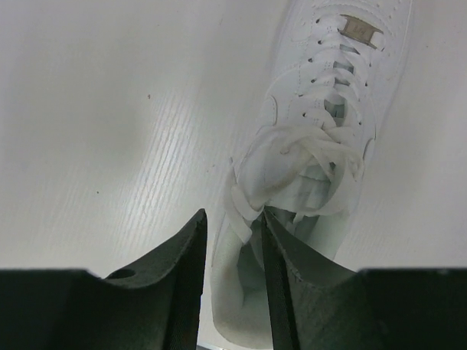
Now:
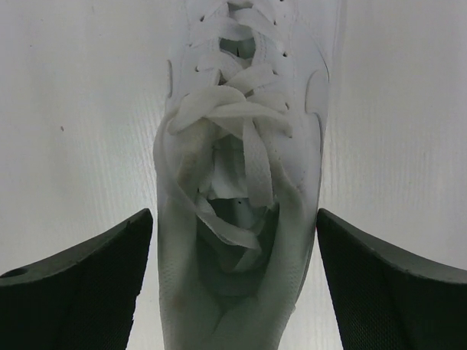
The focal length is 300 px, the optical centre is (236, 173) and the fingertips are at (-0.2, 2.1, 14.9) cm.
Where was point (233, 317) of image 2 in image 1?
[252, 300]
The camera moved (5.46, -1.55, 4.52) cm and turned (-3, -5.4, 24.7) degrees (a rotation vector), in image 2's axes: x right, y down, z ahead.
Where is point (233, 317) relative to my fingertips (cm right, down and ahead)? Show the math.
Match in image 1: (252, 300)
Lens distortion: small
Corrected for the turn = (252, 300) rotated by (3, 5.4, -24.7) degrees = (328, 260)
Disparity in x = 328 − 233 = 95 px
Pixels from centre = 328 − 236 = 92 px
Depth = (focal length × move right − pixels from centre × move ahead) / disparity = (300 × 5.46 − 92 × 4.52) / 95 = (1638 − 415.84) / 95 = 1222.16 / 95 = 12.9 cm
Right of the camera = (x − centre x) × depth / focal length = (233 − 236) × 12.9 / 300 = -0.1 cm
Down from the camera = (y − centre y) × depth / focal length = (317 − 173) × 12.9 / 300 = 6.2 cm
Offset = (right, down, depth) − fingertips = (-0.1, 6.2, 12.9) − (-0.2, 2.1, 14.9) = (0.1, 4.1, -2.0) cm
Between the fingers? maybe
